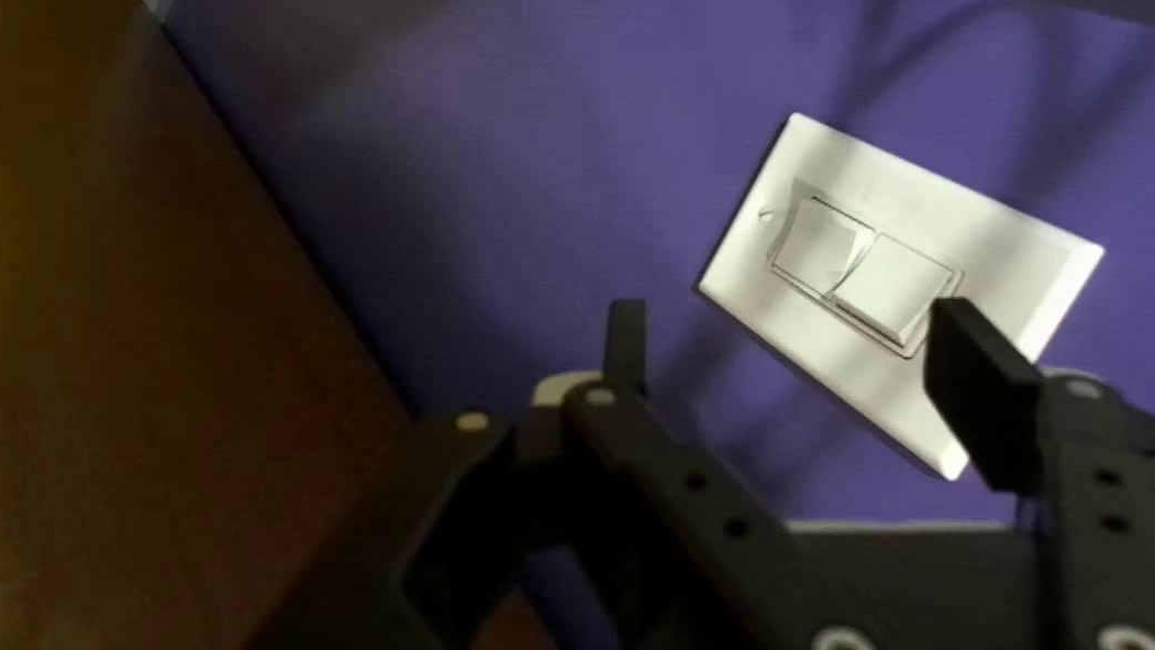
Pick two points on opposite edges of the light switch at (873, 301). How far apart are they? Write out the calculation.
Actual span ≈ 7.8 cm
Edges: (821, 384), (949, 180)
Span in the image = sqrt((949 - 821)^2 + (384 - 180)^2) = 241 px
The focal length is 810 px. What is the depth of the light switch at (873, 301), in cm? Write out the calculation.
Distance from the camera = focal length * actual span / span in the image = 810 * 7.8 / 241 = 26.2 cm
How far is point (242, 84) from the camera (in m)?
0.810
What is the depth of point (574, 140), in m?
0.404
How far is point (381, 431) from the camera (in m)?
0.423
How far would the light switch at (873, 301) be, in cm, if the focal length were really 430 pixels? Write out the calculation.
Distance from the camera = focal length * actual span / span in the image = 430 * 7.8 / 241 = 13.9 cm
